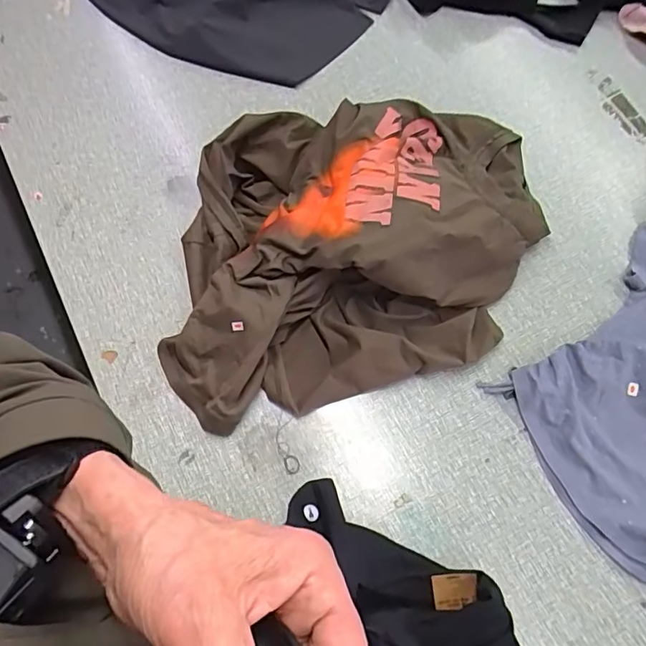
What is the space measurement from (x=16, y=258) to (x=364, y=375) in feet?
4.648

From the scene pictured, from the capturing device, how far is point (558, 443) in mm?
566

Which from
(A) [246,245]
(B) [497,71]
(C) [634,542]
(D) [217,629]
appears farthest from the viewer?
(B) [497,71]

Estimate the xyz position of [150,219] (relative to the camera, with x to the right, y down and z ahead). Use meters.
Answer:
(-0.233, -0.140, 0.690)

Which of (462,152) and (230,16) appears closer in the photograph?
(462,152)

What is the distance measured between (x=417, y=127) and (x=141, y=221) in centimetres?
38.9

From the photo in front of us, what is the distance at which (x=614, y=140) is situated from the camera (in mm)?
724

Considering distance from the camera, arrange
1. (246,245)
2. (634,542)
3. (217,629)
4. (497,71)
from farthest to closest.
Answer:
(497,71)
(246,245)
(634,542)
(217,629)

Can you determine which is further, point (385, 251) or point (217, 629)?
point (385, 251)

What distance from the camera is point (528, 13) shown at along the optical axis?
2.704 ft

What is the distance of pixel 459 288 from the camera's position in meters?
0.606

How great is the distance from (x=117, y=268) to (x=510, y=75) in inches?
25.43

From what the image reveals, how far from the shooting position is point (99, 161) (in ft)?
2.414

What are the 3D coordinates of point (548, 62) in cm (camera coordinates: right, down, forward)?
(35.2, -40.5, 79.6)

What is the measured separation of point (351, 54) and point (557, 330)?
1.705ft

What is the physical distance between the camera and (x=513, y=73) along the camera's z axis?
0.786m

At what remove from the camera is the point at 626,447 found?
1.862 feet

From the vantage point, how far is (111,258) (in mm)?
671

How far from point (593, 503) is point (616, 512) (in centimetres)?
2.3

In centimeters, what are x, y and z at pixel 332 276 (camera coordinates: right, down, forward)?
(1.2, -5.7, 62.9)

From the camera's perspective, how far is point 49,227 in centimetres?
68.8

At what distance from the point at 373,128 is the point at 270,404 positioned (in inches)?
14.12

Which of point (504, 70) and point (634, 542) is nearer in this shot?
point (634, 542)
